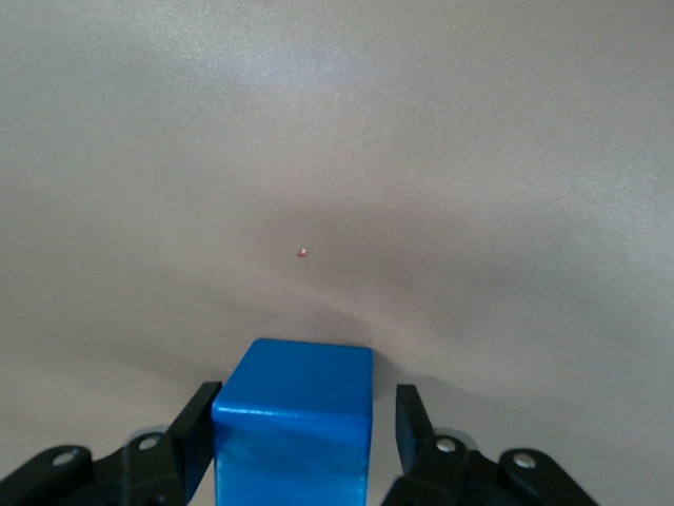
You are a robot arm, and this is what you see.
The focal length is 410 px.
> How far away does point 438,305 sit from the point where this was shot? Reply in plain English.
From the viewpoint of this photo, point 438,305 is 16.3 cm away.
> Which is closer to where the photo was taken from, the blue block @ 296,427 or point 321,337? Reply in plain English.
In this photo, of the blue block @ 296,427 and point 321,337, the one closer to the camera is the blue block @ 296,427.
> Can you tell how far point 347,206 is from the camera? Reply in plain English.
The camera sees point 347,206 at a depth of 15.6 cm.
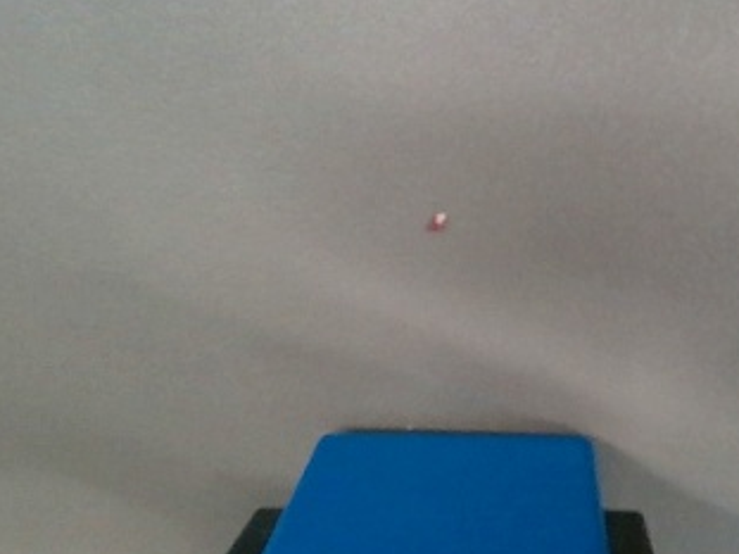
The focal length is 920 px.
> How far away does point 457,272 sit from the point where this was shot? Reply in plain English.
From the viewpoint of this photo, point 457,272 is 16.4 cm away.
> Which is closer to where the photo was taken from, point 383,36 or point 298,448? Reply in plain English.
In this photo, of point 383,36 and point 298,448, the one closer to the camera is point 383,36.
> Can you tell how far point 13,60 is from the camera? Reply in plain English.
The camera sees point 13,60 at a depth of 17.1 cm.
